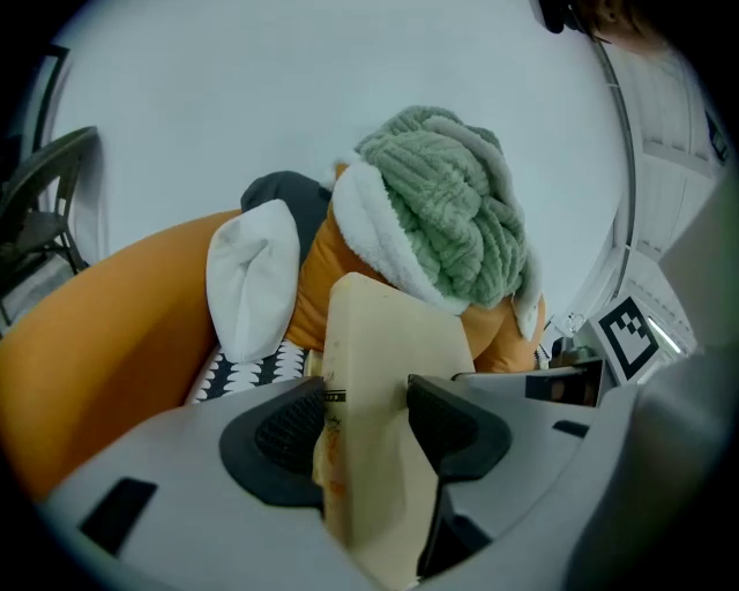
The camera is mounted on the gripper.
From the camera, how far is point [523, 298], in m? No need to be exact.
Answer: Depth: 0.39 m.
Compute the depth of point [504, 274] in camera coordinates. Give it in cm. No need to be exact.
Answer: Roughly 28 cm.
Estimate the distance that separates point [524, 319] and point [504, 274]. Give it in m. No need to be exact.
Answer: About 0.30 m, straight-line.
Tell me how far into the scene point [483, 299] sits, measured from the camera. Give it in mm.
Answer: Around 286 mm.
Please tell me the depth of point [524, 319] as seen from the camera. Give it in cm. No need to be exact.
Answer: I'd estimate 42 cm.
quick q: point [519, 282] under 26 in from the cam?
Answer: Yep
